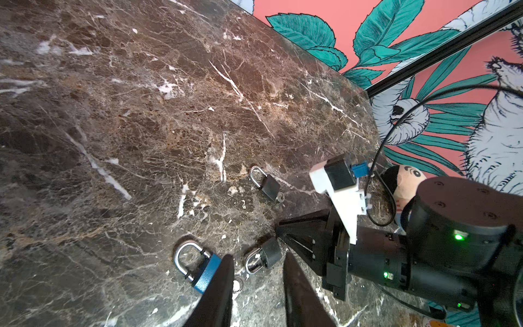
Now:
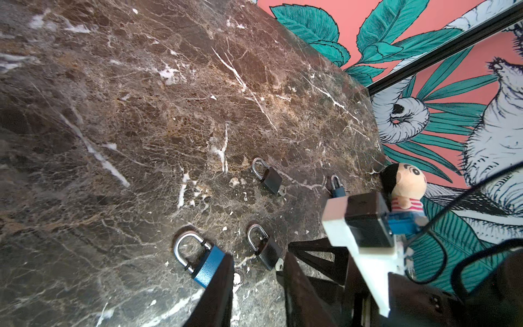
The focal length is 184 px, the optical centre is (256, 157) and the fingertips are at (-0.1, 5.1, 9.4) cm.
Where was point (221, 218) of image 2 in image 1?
[220, 227]
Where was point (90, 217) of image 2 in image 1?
[94, 230]
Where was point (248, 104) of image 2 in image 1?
[245, 113]
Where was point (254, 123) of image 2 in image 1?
[252, 132]
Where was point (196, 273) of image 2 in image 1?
[196, 281]
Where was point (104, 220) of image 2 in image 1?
[107, 232]
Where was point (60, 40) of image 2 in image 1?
[65, 63]
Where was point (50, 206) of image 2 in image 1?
[57, 221]
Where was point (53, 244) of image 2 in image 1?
[60, 256]
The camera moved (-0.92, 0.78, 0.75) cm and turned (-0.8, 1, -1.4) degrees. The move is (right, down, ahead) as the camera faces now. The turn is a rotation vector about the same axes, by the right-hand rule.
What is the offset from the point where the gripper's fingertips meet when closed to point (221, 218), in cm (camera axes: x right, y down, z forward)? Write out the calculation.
Same point in image 1: (220, 227)
Lens distortion: small
Corrected for the turn = (220, 227) rotated by (0.8, -1, 1.4) degrees = (215, 223)
Disparity in x = 215 − 221 = -6 px, too small to triangulate
Depth by eye ≈ 23.6 cm
Right of the camera ≈ -4.5 cm
Down from the camera ≈ 7.3 cm
Offset = (right, down, depth) − fingertips = (-4.5, 7.3, 23.6) − (-0.1, 5.1, 9.4) = (-4.4, 2.2, 14.2) cm
Would closing now pinch that exact spot? no
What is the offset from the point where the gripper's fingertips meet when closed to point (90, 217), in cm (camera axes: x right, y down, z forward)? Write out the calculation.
Same point in image 1: (94, 230)
Lens distortion: small
Corrected for the turn = (94, 230) rotated by (0.8, -1, 1.4) degrees = (87, 224)
Disparity in y = 224 − 217 = 7 px, too small to triangulate
Depth by eye ≈ 16.5 cm
Right of the camera ≈ -14.9 cm
Down from the camera ≈ 5.0 cm
Offset = (right, down, depth) − fingertips = (-14.9, 5.0, 16.5) − (-0.1, 5.1, 9.4) = (-14.8, -0.1, 7.1) cm
Would closing now pinch that exact spot? no
